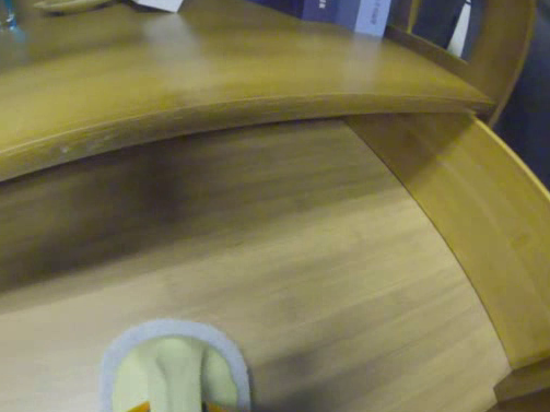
(1) what is distance of the overhanging countertop located at (130, 97) to the camera
Answer in cm. No need to be exact. Answer in JSON.
Solution: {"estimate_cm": 13}
(2) please estimate depth for the pale green handle located at (174, 376)
Answer in cm. No need to be exact. Answer in JSON.
Solution: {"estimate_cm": 12}
(3) Figure out whether pixel (156, 102) or pixel (243, 318) is nearer the camera. Answer in JSON.
Solution: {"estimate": "pixel (156, 102)"}
